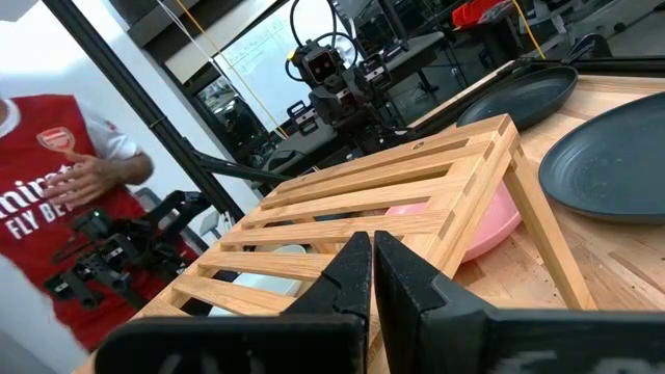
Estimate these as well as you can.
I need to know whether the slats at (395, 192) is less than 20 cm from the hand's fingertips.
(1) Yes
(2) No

1

